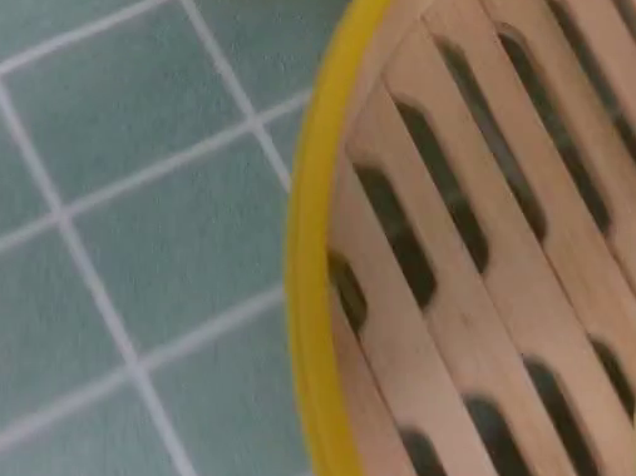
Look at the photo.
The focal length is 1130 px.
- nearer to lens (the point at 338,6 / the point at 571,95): The point at 571,95
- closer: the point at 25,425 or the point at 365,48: The point at 365,48
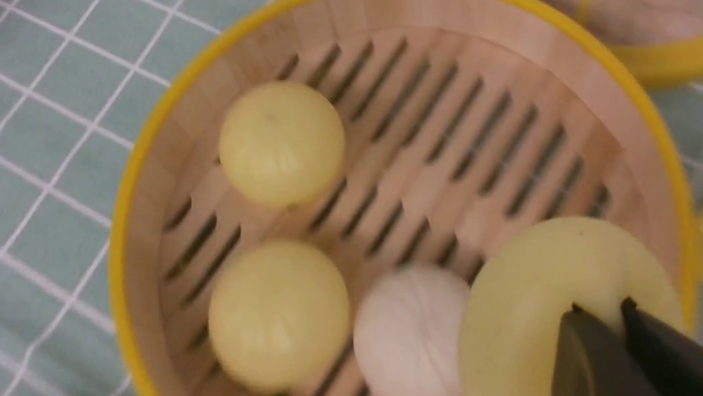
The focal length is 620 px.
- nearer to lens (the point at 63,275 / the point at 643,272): The point at 643,272
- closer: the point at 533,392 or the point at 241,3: The point at 533,392
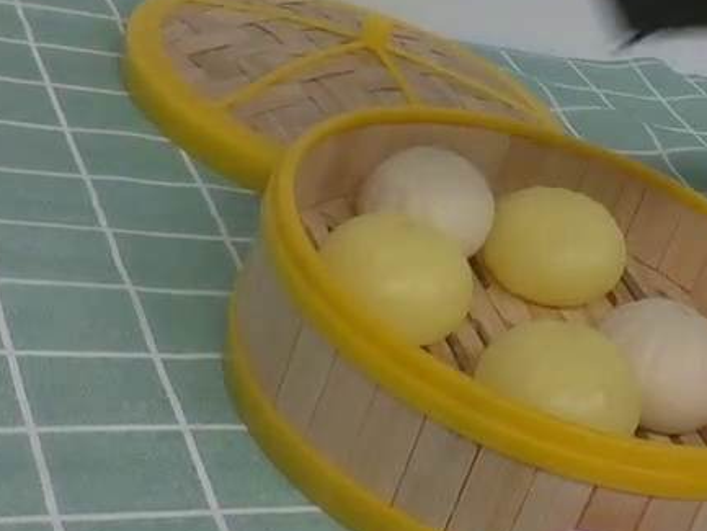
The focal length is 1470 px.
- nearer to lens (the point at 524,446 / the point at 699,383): The point at 524,446
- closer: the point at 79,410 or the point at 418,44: The point at 79,410
